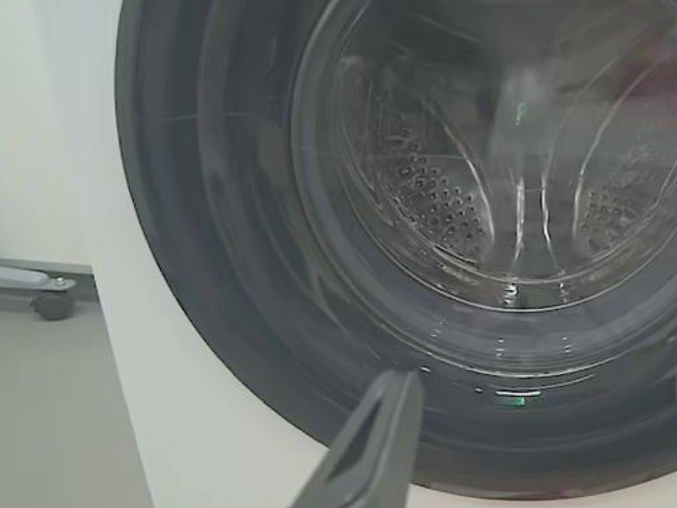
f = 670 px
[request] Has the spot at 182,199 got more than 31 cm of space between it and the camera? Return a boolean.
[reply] true
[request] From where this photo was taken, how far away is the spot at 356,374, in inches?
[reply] Depth: 17.2 in.
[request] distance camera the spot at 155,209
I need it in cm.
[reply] I'd estimate 40.8 cm.
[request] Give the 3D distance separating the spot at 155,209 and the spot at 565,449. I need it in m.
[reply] My estimate is 0.287 m.
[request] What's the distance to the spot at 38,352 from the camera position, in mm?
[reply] Looks like 999 mm.
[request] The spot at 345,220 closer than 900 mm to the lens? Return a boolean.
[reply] true
